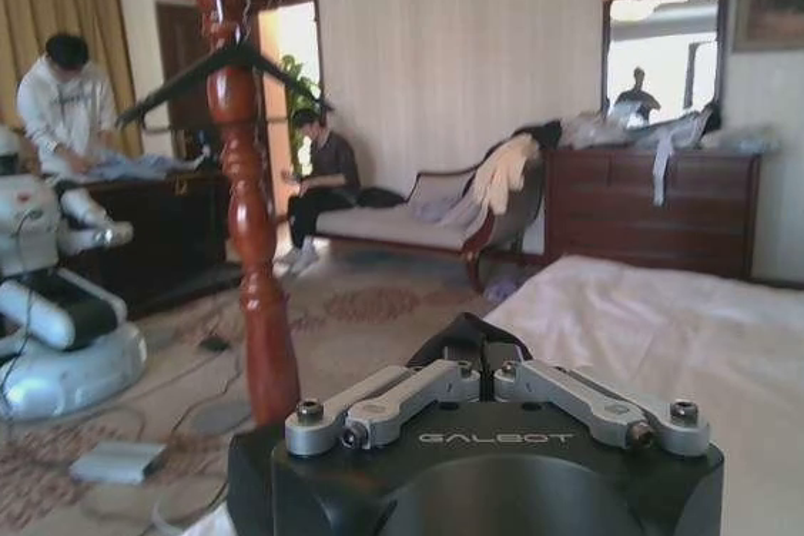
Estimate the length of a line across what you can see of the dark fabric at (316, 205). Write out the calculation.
Actual span ≈ 44.1 cm
Edges: (290, 226), (337, 189)
Span in pixels = √((337 − 290)² + (226 − 189)²) = 60 px
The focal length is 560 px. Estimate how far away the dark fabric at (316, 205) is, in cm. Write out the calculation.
Distance from the camera = focal length × actual span ÷ span in pixels = 560 × 44.1 ÷ 60 = 411.6 cm
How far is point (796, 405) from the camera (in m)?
1.000
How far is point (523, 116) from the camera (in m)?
3.944
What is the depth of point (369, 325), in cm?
304.1
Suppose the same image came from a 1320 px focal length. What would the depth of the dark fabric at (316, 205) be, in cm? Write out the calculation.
Distance from the camera = focal length × actual span ÷ span in pixels = 1320 × 44.1 ÷ 60 = 970.2 cm
